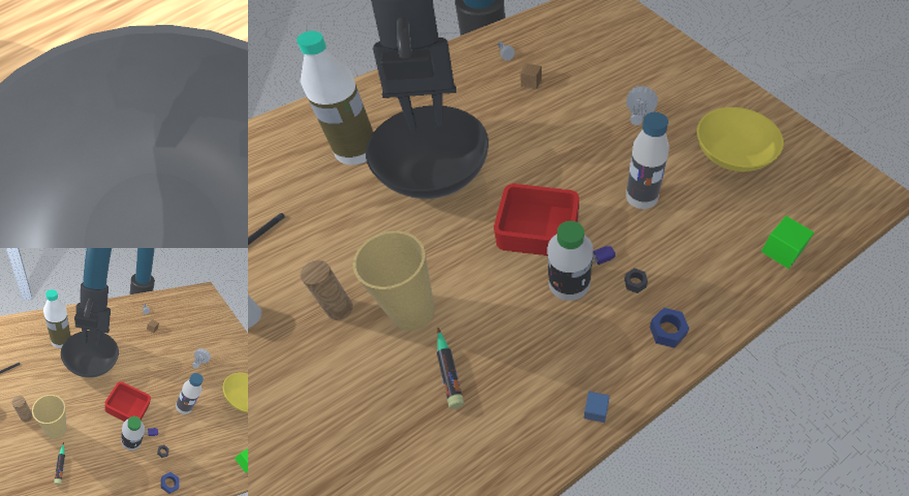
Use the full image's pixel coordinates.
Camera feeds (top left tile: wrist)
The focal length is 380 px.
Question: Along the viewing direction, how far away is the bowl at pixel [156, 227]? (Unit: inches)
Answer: 6.8in

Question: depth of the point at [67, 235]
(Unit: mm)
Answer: 173mm

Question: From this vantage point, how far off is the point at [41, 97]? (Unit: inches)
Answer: 5.9in

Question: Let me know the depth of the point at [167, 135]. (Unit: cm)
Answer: 17.5cm

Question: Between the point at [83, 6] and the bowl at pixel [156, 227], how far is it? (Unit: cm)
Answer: 11.7cm

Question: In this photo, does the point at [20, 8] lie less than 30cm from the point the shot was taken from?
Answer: yes

